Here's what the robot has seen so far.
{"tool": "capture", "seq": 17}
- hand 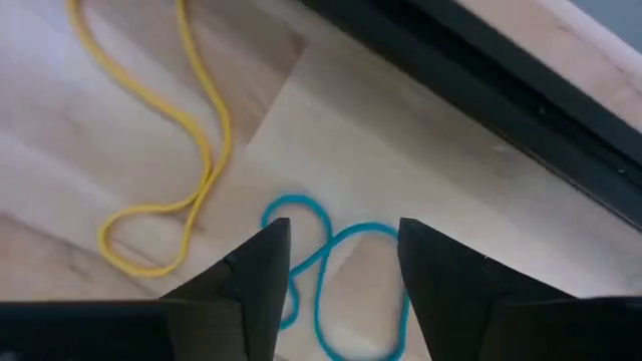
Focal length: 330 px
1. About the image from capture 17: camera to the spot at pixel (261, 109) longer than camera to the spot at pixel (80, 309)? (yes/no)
yes
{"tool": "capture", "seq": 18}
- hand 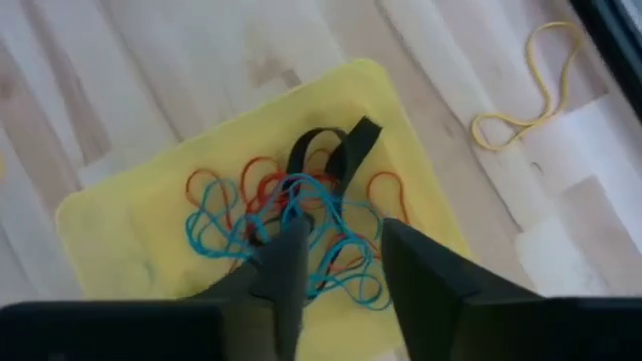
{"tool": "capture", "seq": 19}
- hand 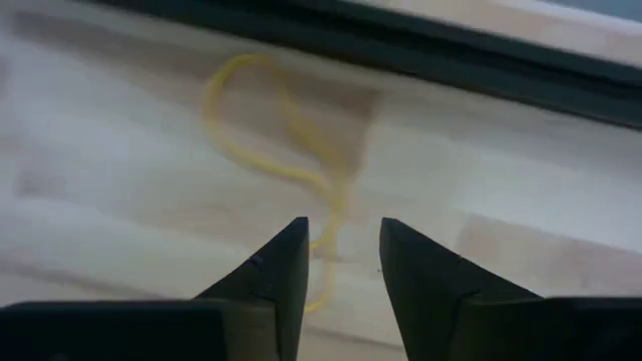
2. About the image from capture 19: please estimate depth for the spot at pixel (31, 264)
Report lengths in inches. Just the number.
6.7
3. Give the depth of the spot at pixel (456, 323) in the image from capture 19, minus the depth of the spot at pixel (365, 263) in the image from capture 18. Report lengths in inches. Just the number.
-8.3
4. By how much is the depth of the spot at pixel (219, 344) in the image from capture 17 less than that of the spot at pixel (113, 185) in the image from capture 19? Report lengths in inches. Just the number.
4.4
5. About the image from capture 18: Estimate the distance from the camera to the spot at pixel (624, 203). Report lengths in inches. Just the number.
10.5
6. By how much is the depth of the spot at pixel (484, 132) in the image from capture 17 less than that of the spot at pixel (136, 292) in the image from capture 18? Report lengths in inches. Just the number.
7.1
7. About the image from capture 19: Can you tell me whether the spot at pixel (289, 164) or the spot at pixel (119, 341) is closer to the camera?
spot at pixel (119, 341)
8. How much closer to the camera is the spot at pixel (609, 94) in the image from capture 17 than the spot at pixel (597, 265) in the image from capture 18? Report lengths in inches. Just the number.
6.6
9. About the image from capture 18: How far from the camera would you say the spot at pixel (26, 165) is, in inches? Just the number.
11.8
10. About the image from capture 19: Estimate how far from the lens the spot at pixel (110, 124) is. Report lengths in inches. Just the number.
6.1
